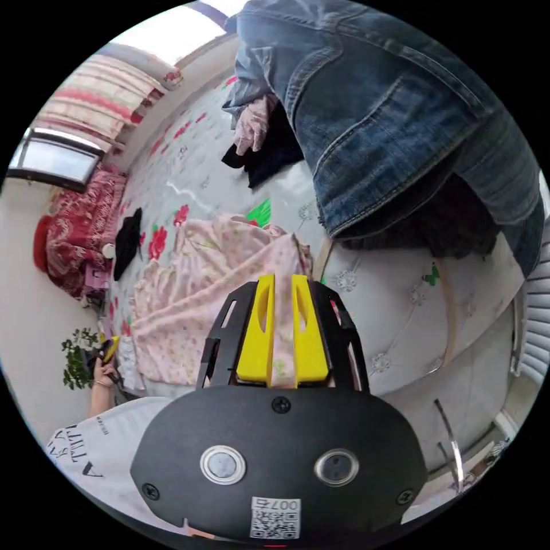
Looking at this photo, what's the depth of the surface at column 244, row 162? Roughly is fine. Approx. 31 cm
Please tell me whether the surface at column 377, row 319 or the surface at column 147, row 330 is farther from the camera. The surface at column 147, row 330
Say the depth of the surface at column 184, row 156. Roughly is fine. Approx. 50 cm
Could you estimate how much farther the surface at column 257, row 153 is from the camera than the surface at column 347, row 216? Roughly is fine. Approx. 19 cm
